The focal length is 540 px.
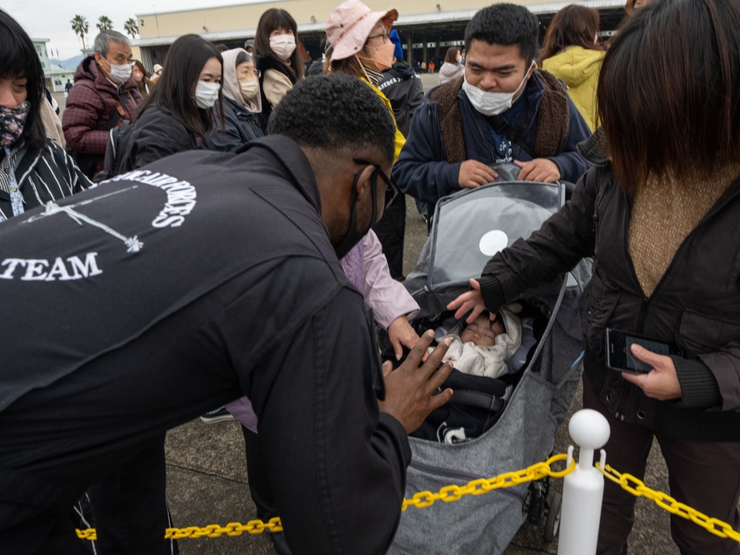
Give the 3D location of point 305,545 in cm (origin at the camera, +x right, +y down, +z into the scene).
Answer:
(-12, 48, 97)

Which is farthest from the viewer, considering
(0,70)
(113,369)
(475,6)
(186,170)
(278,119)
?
(475,6)

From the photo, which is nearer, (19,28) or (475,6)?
(19,28)

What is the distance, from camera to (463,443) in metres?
1.72

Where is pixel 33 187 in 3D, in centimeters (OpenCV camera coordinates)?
(-114, -31, 183)

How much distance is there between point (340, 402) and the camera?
0.92 metres

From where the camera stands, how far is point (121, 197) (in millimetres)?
1031

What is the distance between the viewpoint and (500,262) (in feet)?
6.62

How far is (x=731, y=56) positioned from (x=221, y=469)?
8.67ft

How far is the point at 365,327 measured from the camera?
38.3 inches

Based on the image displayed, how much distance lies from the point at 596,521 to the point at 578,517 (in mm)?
46

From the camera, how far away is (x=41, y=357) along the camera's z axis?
2.78 feet

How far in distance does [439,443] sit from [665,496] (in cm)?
64

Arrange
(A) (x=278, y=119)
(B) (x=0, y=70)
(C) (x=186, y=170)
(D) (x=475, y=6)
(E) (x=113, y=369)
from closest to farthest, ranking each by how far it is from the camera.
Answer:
(E) (x=113, y=369) < (C) (x=186, y=170) < (A) (x=278, y=119) < (B) (x=0, y=70) < (D) (x=475, y=6)

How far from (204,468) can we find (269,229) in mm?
2223

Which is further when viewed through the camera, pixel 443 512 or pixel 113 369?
pixel 443 512

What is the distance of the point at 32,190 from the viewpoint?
71.9 inches

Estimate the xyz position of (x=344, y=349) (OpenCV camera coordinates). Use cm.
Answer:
(-4, 12, 92)

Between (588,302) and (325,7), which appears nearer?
(588,302)

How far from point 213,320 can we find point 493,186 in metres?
1.76

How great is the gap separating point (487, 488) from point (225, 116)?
8.87 feet

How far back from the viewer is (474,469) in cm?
171

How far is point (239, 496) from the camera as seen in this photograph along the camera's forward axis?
2588 millimetres
